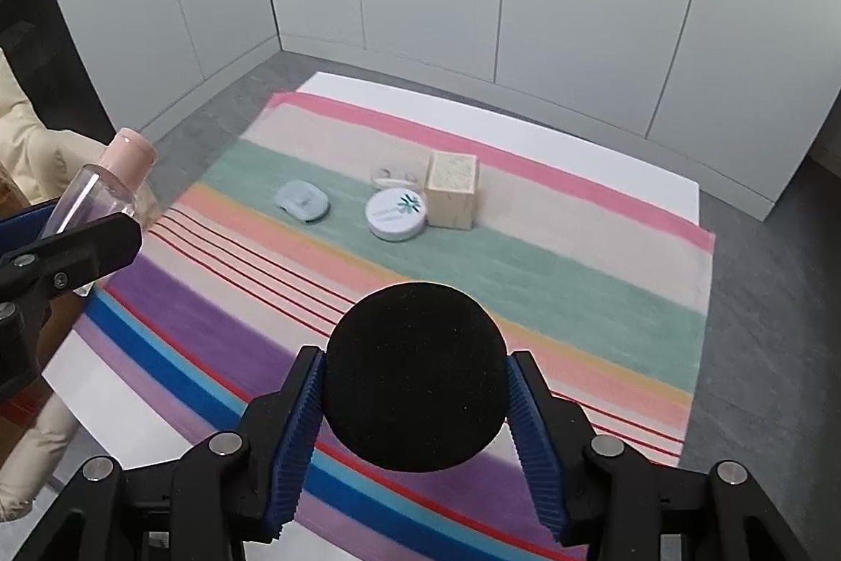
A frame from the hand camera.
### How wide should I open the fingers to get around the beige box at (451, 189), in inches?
About 1.8 inches, judging by the image.

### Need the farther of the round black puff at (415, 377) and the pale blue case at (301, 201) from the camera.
It would be the pale blue case.

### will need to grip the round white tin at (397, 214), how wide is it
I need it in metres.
0.057 metres or so.

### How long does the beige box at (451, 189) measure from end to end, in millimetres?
It's about 70 millimetres long.

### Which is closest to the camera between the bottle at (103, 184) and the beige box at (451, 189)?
The bottle is closest.

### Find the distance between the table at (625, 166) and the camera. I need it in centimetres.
It's roughly 46.2 centimetres from the lens.

